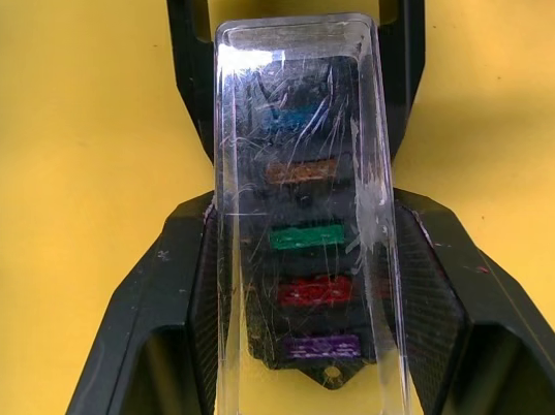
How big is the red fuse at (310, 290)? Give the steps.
Physical span ≈ 1.7 cm
Opposite edges: (278, 293), (352, 288)
Span in pixels = √((352 - 278)² + (293 - 288)²) = 74 px
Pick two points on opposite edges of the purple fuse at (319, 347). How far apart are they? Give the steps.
Physical span ≈ 1.6 cm
Opposite edges: (284, 348), (359, 346)
Span in pixels = √((359 - 284)² + (348 - 346)²) = 75 px
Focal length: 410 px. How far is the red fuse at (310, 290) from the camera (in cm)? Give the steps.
Distance = focal length · physical span / span in pixels = 410 · 1.7 / 74 = 9.4 cm
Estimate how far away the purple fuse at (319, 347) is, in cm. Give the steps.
Distance = focal length · physical span / span in pixels = 410 · 1.6 / 75 = 8.7 cm
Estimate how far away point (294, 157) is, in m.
0.094
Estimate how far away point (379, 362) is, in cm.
8.7
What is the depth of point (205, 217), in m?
0.082
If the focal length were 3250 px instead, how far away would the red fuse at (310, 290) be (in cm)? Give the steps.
Distance = focal length · physical span / span in pixels = 3250 · 1.7 / 74 = 74.7 cm
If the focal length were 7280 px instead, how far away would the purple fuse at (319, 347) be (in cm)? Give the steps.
Distance = focal length · physical span / span in pixels = 7280 · 1.6 / 75 = 155.3 cm
